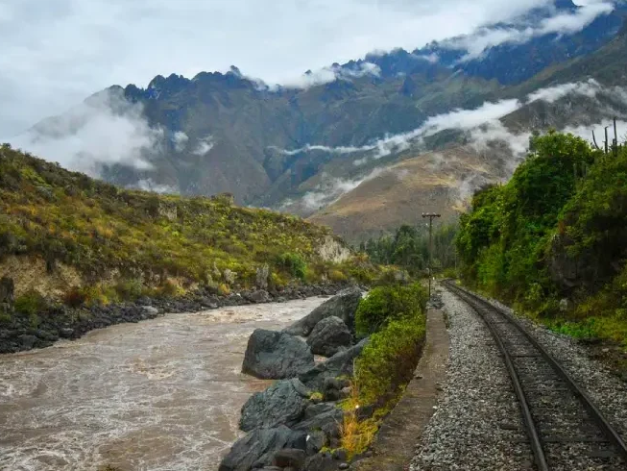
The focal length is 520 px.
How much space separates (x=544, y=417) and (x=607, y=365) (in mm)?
5605

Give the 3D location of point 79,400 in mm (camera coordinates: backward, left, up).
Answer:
(-21001, 9358, -6591)

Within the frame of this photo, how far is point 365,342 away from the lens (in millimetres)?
21868

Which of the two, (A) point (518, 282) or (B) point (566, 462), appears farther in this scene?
(A) point (518, 282)

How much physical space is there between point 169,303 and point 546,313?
3811 cm

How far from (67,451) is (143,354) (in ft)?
49.4

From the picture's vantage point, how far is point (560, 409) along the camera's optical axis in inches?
445

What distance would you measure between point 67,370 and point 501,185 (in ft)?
141

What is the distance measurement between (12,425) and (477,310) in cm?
2457

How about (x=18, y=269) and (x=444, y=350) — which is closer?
(x=444, y=350)

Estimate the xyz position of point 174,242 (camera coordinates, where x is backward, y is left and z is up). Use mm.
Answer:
(-69390, 18491, -966)

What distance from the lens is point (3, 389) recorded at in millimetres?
22110

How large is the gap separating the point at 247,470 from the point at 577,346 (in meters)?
12.5

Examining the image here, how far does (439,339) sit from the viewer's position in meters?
21.6

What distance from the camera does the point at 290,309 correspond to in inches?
2229

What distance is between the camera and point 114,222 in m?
63.2

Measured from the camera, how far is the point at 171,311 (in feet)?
168

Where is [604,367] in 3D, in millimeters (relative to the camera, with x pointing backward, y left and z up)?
(-14737, -8497, -3857)

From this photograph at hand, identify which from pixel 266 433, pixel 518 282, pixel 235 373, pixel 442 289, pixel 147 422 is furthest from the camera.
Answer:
pixel 442 289

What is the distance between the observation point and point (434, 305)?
3713 centimetres

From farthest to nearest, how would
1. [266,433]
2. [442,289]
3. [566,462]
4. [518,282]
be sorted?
[442,289], [518,282], [266,433], [566,462]

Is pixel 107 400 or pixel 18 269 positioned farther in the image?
pixel 18 269

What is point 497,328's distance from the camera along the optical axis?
23.7 meters
